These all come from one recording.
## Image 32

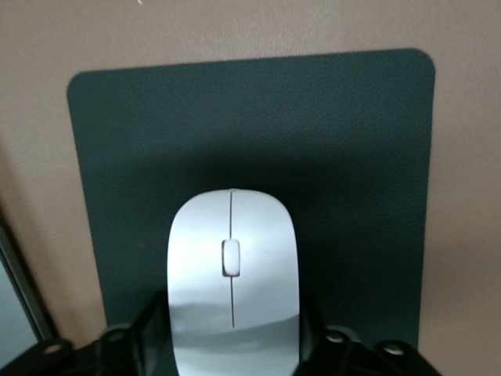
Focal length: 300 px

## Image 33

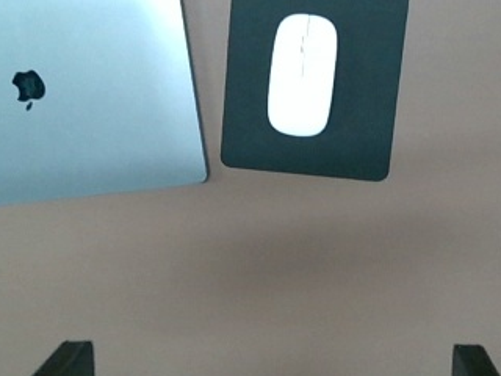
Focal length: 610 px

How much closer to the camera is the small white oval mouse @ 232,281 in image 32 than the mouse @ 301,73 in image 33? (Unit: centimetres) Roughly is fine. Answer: 43 centimeters.
